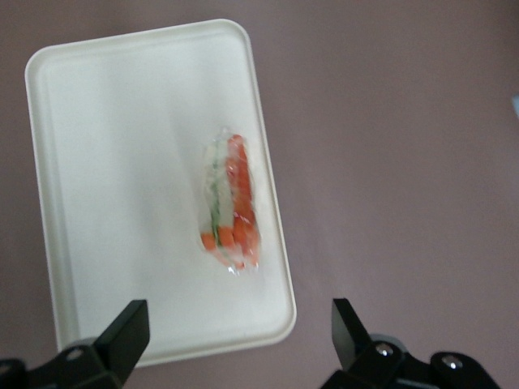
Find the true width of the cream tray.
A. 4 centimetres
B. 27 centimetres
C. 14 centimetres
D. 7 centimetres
B. 27 centimetres
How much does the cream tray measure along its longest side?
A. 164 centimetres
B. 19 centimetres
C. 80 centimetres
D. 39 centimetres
D. 39 centimetres
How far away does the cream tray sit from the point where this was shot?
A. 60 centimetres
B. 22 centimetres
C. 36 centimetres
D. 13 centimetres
C. 36 centimetres
